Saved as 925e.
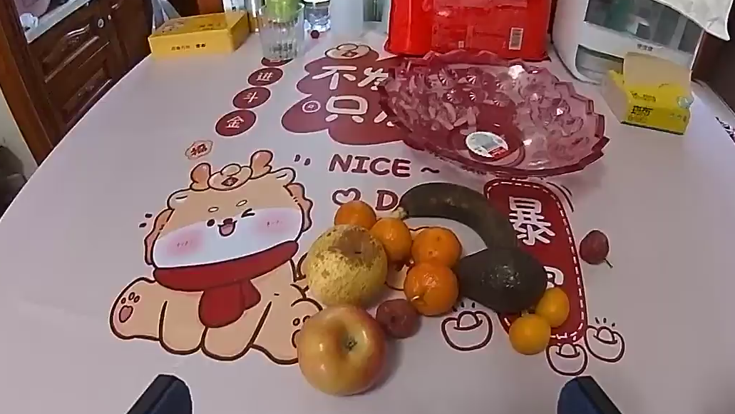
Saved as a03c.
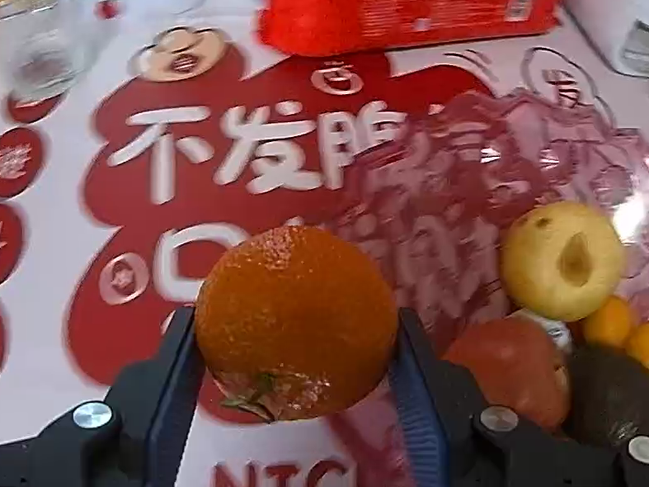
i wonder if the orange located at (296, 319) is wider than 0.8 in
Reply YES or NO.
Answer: YES
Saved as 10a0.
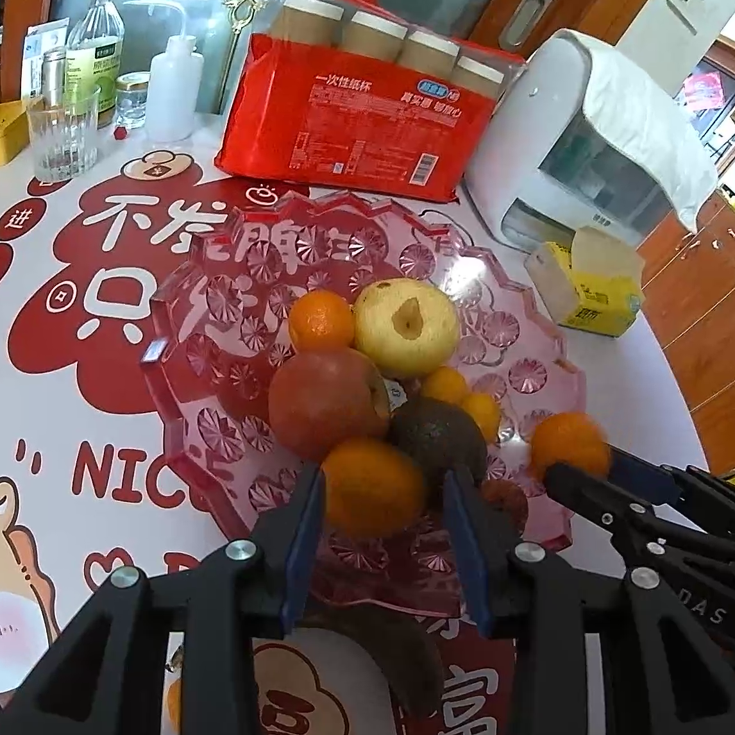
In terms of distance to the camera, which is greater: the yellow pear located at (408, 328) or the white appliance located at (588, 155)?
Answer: the white appliance
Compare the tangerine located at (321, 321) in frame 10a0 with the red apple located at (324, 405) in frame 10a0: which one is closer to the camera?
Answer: the red apple
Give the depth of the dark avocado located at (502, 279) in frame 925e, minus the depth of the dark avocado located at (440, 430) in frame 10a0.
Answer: 5.8 in
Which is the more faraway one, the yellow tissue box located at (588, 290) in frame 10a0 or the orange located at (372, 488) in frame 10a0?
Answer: the yellow tissue box
